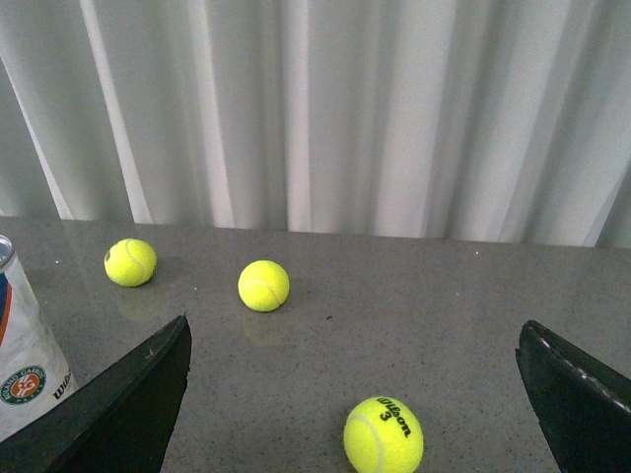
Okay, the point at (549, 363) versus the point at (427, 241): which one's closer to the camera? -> The point at (549, 363)
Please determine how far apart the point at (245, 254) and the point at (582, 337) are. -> 50.0 centimetres
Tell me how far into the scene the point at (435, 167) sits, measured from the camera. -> 66.4 centimetres
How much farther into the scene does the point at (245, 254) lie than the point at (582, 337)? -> 15.6 centimetres
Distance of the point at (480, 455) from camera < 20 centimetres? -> No
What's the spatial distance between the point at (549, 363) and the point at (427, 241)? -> 64.2 centimetres
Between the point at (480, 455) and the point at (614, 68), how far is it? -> 57.7 centimetres
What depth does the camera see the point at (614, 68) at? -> 57.2 centimetres
